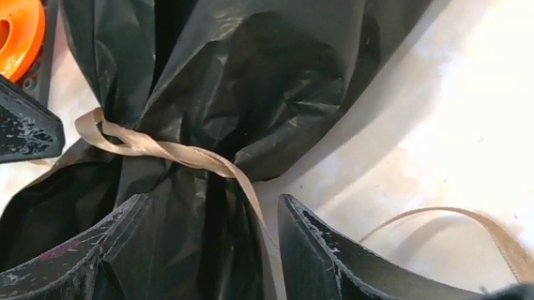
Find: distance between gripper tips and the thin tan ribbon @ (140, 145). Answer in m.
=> 0.041
